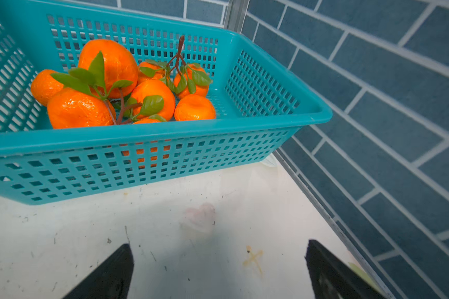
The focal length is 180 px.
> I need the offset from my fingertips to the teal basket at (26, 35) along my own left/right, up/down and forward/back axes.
24.9 cm left / 11.0 cm up / 20.4 cm forward
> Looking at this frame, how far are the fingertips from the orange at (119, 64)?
22.3 cm
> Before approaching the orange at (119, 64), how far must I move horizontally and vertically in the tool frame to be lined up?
11.8 cm left / 7.9 cm up
